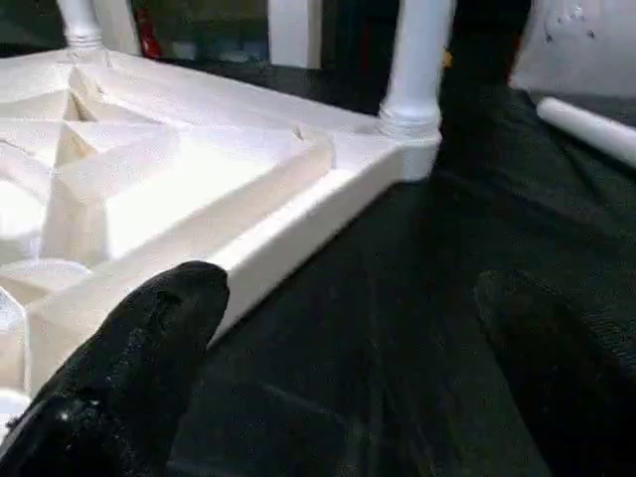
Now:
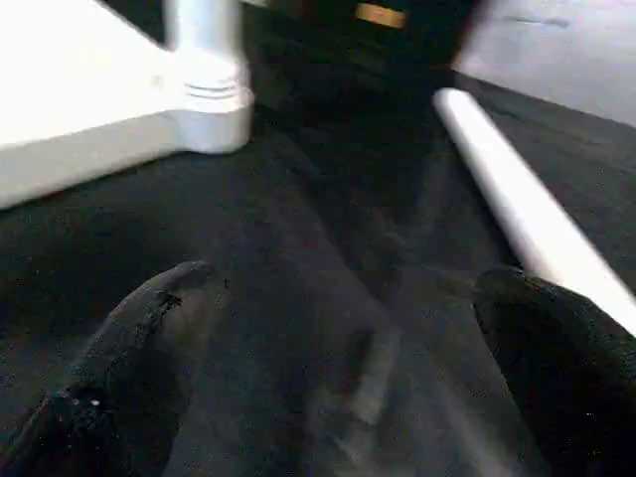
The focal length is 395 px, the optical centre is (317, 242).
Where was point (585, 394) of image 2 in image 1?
on the gripper
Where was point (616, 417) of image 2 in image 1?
on the gripper
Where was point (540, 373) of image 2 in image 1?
on the gripper
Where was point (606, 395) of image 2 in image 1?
on the gripper
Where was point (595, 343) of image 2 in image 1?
on the gripper
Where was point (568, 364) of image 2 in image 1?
on the gripper
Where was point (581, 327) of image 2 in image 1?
on the gripper
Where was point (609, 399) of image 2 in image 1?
on the gripper
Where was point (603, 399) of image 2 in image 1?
on the gripper
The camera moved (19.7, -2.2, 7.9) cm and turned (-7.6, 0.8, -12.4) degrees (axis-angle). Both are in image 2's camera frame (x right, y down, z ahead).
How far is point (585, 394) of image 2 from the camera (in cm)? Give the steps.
Match in image 1: it moves with the camera, so can't triangulate
Depth by eye ≈ 6.1 cm
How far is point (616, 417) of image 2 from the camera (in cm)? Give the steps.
Match in image 1: it moves with the camera, so can't triangulate
Depth by eye ≈ 5.7 cm
